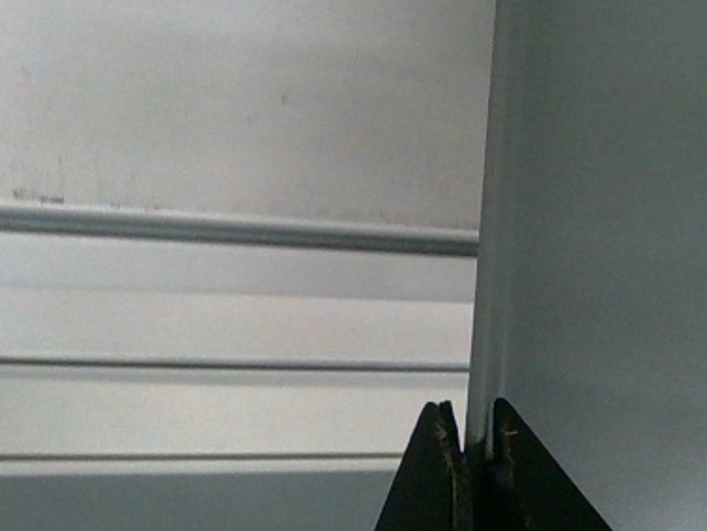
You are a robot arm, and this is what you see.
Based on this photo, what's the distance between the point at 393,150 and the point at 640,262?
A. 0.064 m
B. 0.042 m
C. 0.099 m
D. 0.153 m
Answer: D. 0.153 m
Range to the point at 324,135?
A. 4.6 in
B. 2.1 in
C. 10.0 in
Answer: C. 10.0 in
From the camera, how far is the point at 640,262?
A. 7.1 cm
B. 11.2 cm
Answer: B. 11.2 cm
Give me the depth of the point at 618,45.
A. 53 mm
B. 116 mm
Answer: B. 116 mm
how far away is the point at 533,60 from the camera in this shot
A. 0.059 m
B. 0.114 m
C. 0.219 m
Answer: B. 0.114 m
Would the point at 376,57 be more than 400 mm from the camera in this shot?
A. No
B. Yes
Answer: A. No
